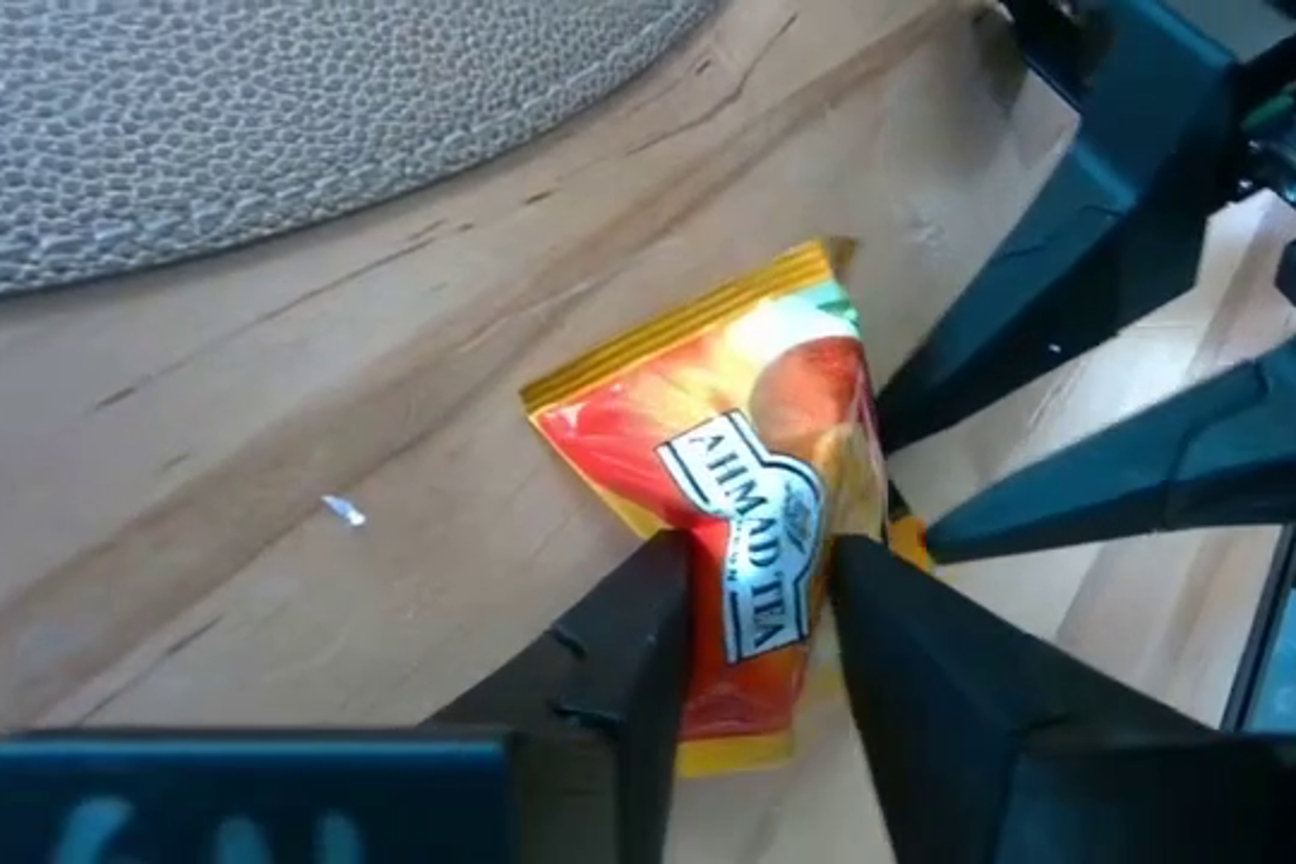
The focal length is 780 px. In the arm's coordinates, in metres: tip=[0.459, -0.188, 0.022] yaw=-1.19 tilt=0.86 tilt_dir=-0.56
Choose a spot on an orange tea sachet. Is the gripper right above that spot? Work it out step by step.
Orange tea sachet: at (704, 418)
Spot straight below the gripper: (723, 570)
Gap right in the image ≈ -0.016 m
Gap up in the image ≈ 0.020 m
Image right, in the arm's axes = (cos(yaw), sin(yaw)) = (cos(-1.19), sin(-1.19)) = (0.372, -0.928)
Image up, in the arm's axes = (-sin(yaw), cos(yaw)) = (0.928, 0.372)
Move = gap right × image right + gap up × image up = -0.016 × (0.372, -0.928) + 0.020 × (0.928, 0.372) = (0.013, 0.022) m
Goal = tip + move = (0.459, -0.188) + (0.013, 0.022) = (0.472, -0.166) m
Length of the move = √(0.013² + 0.022²) = 0.026 m
Lined up (within 0.02 m)? 0.026 ≥ 0.02, so no
